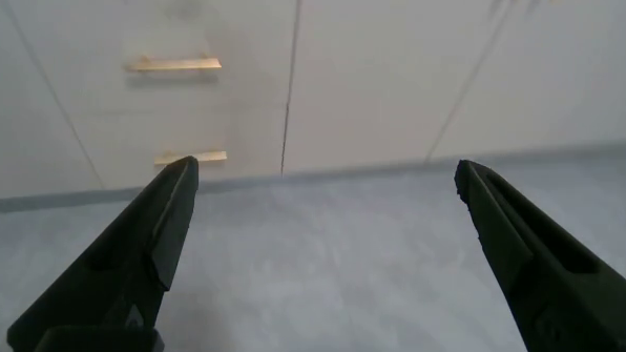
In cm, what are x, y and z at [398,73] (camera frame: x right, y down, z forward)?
(18.2, -22.0, 73.2)

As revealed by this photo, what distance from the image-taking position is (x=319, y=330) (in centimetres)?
73.6

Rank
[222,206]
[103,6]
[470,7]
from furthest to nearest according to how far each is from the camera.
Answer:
[222,206]
[470,7]
[103,6]

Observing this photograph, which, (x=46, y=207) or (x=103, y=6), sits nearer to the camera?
(x=103, y=6)

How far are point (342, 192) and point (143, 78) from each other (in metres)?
0.56

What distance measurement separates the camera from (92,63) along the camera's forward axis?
0.54 m

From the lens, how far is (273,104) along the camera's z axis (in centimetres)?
71.1

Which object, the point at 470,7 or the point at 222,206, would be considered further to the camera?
the point at 222,206

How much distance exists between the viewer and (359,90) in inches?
29.27

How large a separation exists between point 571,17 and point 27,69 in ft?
3.33

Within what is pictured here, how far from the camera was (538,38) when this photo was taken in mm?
736

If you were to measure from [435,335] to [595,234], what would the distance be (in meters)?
0.62

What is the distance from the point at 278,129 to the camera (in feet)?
2.54

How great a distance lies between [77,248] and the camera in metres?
0.76

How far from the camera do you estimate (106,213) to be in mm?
825

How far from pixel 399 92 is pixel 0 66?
28.73 inches

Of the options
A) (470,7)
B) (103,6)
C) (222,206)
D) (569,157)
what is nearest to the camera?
(103,6)

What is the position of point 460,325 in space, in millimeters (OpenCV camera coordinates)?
(340, 345, 791)

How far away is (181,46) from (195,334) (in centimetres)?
55.9

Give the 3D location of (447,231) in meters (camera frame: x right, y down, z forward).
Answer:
(0.354, 0.147, 0.905)

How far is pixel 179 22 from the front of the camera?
0.53 metres

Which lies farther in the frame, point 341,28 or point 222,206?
point 222,206

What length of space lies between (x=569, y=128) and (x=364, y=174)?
26.08 inches
